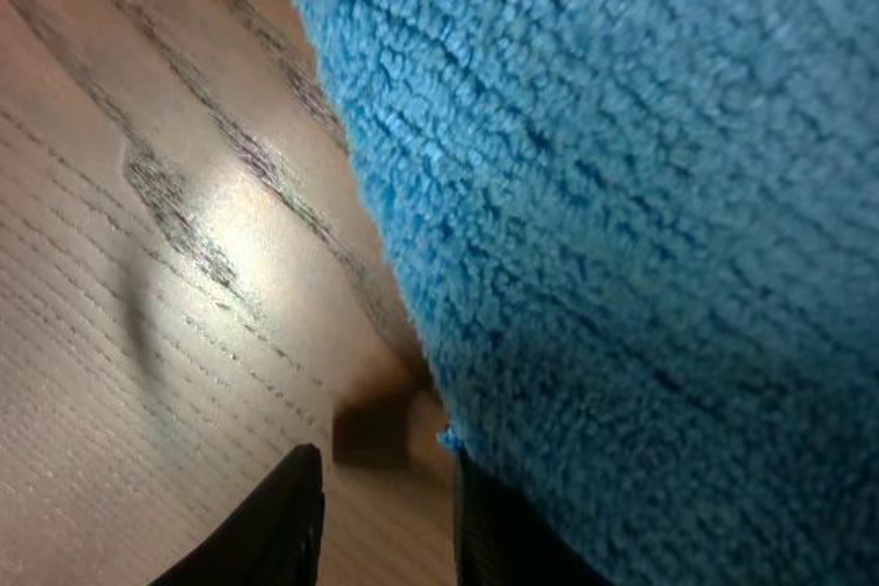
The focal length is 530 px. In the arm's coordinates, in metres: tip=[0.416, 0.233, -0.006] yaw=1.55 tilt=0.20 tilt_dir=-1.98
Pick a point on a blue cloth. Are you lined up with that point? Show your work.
Blue cloth: at (630, 160)
Where the gripper would land: (391, 460)
Error right in the picture ≈ 0.032 m
Error up in the picture ≈ 0.059 m
Picture right, in the arm's axes = (cos(yaw), sin(yaw)) = (cos(1.55), sin(1.55)) = (0.021, 1.000)
Picture up, in the arm's axes = (-sin(yaw), cos(yaw)) = (-1.000, 0.021)
Move = error right · picture right + error up · picture up = 0.032 · (0.021, 1.000) + 0.059 · (-1.000, 0.021) = (-0.058, 0.033) m
Target = tip + move = (0.416, 0.233) + (-0.058, 0.033) = (0.358, 0.266) m
Distance to move = √((-0.058)² + 0.033²) = 0.067 m
Lined up (within 0.02 m)? 0.067 ≥ 0.02, so no
